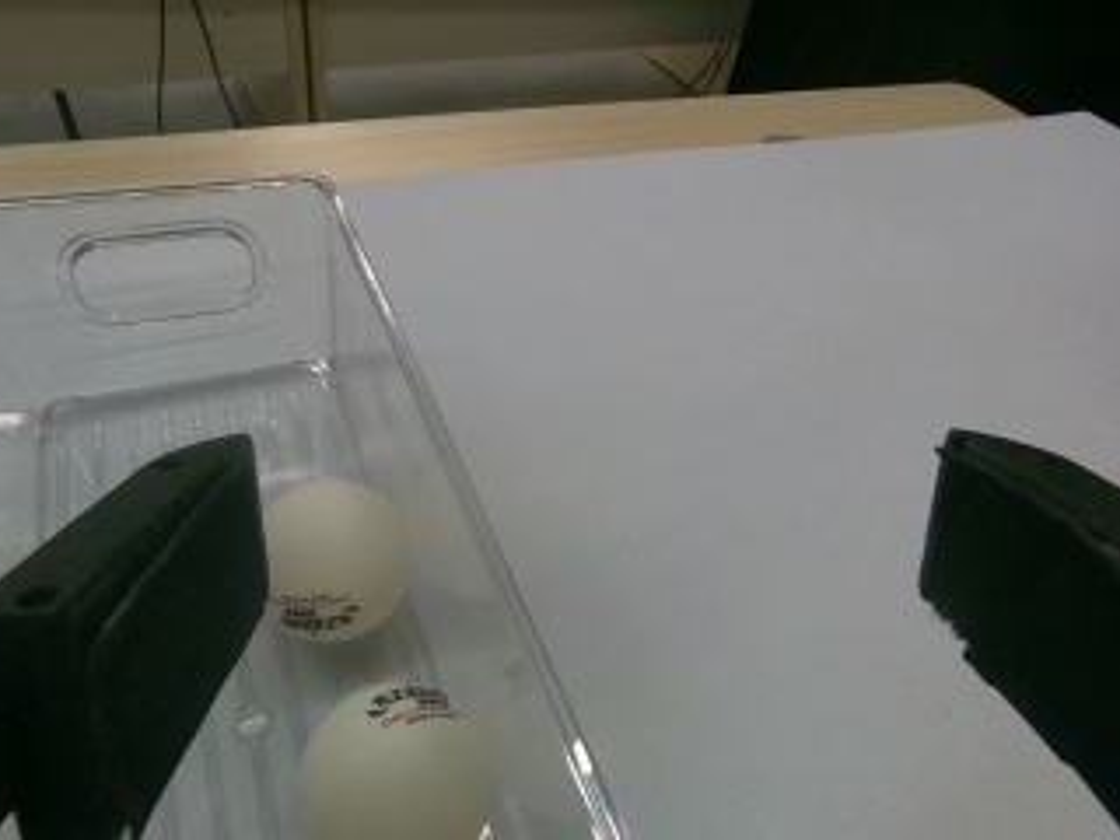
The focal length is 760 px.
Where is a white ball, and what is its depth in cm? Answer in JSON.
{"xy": [334, 526], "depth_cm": 17.6}
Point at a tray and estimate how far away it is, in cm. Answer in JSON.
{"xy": [145, 320], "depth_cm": 23.8}
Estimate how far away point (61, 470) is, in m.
0.229
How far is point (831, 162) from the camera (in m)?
0.442
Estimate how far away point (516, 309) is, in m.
0.310
